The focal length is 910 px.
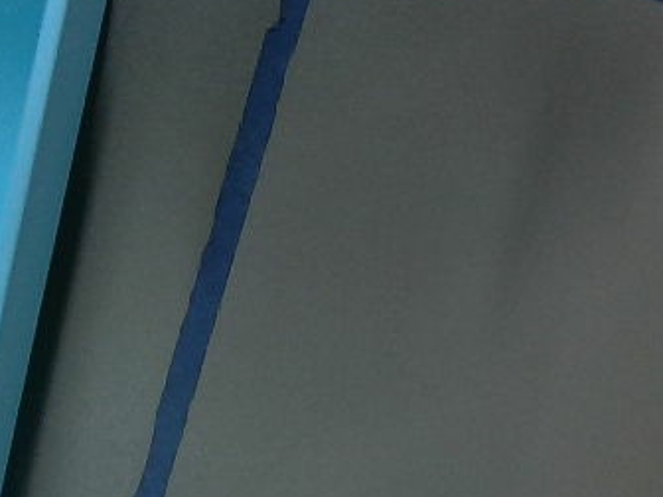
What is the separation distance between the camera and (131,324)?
294mm

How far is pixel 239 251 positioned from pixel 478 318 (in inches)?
3.23

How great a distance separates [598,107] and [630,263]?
52mm

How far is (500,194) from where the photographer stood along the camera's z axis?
30.5 cm

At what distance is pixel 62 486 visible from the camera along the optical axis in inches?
11.64

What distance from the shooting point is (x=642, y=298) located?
31.3 cm

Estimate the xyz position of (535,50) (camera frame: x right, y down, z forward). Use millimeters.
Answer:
(64, -62, 302)

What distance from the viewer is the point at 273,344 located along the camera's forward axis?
0.985 feet

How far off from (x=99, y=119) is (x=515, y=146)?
13.4 cm

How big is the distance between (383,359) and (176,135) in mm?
100

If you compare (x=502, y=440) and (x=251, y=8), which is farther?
(x=502, y=440)

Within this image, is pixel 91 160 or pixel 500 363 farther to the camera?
pixel 500 363

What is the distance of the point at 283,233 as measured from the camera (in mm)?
298

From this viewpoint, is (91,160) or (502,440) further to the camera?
(502,440)

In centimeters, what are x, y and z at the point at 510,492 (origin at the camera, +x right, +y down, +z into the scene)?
(6.1, 8.3, 31.4)

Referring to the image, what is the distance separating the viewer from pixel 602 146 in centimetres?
30.7

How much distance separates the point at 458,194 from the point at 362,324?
0.172 ft

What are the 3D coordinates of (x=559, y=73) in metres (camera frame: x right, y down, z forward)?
(0.072, -0.055, 0.303)

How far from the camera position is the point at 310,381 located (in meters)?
0.303

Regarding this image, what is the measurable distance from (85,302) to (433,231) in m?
0.116

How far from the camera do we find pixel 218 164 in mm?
293
